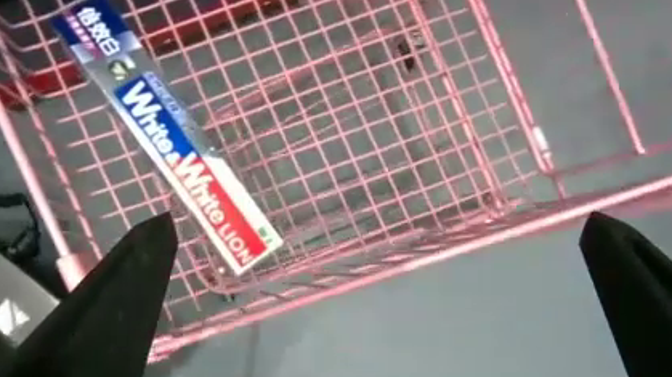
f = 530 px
**Question:** How much is the width of the toothpaste box seen at (117, 64) (m)? Reply in plain English.
**Answer:** 0.042 m or so.

**Question:** Whats the length of the toothpaste box seen at (117, 64)
Measure in m. Reply in plain English.
**Answer:** 0.239 m, roughly.

**Question:** Quick one: depth of the toothpaste box seen at (117, 64) (m)? Reply in plain English.
**Answer:** Depth: 0.395 m.

